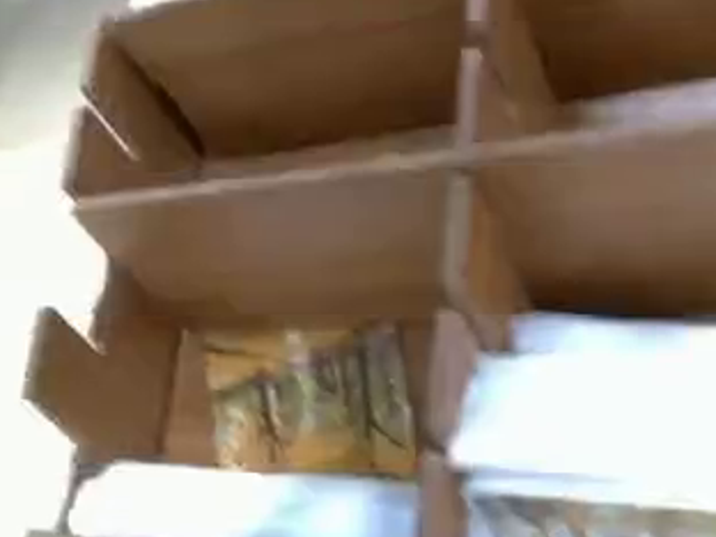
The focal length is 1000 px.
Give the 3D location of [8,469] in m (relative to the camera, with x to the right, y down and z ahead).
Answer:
(-0.123, 0.070, 0.341)

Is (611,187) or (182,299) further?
(182,299)

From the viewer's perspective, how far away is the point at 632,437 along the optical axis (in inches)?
6.69

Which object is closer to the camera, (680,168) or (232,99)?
(680,168)

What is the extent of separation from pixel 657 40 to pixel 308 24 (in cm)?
7.6

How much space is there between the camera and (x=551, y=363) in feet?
0.608

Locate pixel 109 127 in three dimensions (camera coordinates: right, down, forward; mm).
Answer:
(-63, -36, 248)

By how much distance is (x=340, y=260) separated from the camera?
222 millimetres

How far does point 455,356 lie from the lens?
0.182 metres

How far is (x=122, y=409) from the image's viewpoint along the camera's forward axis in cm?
24.8

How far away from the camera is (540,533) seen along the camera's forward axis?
13.6 centimetres

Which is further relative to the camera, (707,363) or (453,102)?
(453,102)

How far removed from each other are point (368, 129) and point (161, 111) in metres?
0.056

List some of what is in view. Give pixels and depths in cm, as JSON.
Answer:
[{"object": "card", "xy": [310, 395], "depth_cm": 24.3}]

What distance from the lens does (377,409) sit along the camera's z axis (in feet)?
0.767

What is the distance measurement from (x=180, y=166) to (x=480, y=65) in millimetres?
105

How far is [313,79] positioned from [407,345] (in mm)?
68

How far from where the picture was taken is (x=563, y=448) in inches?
6.78
